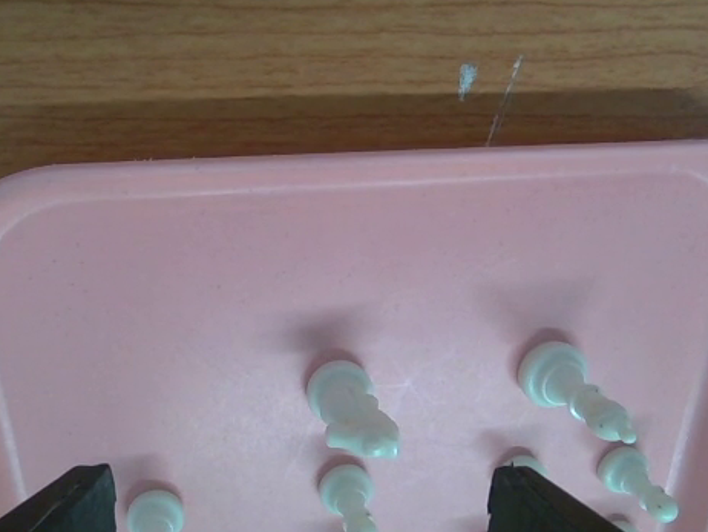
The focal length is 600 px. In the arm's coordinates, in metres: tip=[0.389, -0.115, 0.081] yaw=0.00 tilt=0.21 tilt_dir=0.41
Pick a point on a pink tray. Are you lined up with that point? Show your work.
Pink tray: at (132, 318)
Where the gripper would land: (254, 335)
Error right in the picture: about -0.030 m
Error up in the picture: about 0.007 m
Picture right, in the arm's axes = (cos(yaw), sin(yaw)) = (cos(0.00), sin(0.00)) = (1.000, 0.000)
Picture up, in the arm's axes = (-sin(yaw), cos(yaw)) = (0.000, 1.000)
Move = error right * picture right + error up * picture up = -0.030 * (1.000, 0.000) + 0.007 * (0.000, 1.000) = (-0.030, 0.007) m
Target = tip + move = (0.389, -0.115) + (-0.030, 0.007) = (0.359, -0.108) m
Length of the move = sqrt((-0.030)^2 + 0.007^2) = 0.031 m
Lined up (within 0.02 m)? 0.031 >= 0.02, so no
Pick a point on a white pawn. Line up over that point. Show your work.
White pawn: at (622, 468)
Where the gripper would land: (254, 335)
Error right in the picture: about 0.115 m
Error up in the picture: about -0.054 m
Picture right, in the arm's axes = (cos(yaw), sin(yaw)) = (cos(0.00), sin(0.00)) = (1.000, 0.000)
Picture up, in the arm's axes = (-sin(yaw), cos(yaw)) = (0.000, 1.000)
Move = error right * picture right + error up * picture up = 0.115 * (1.000, 0.000) + (-0.054) * (0.000, 1.000) = (0.115, -0.054) m
Target = tip + move = (0.389, -0.115) + (0.115, -0.054) = (0.504, -0.169) m
Length of the move = sqrt(0.115^2 + (-0.054)^2) = 0.127 m
Lined up already (within 0.02 m)? 0.127 >= 0.02, so no
